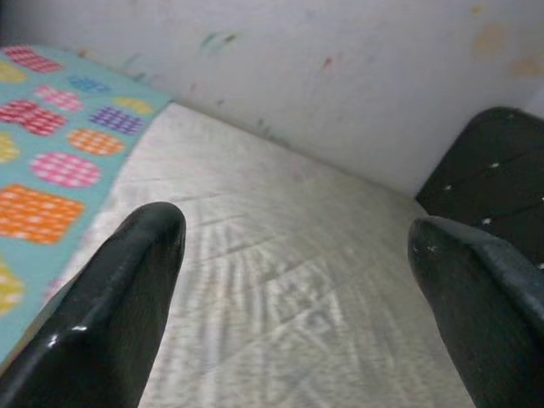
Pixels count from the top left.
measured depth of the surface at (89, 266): 6.8cm
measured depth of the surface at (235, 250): 80.1cm
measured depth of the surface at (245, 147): 135.9cm
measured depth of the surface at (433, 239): 9.0cm
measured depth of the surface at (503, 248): 7.4cm
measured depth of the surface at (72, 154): 83.8cm
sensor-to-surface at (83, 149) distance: 86.8cm
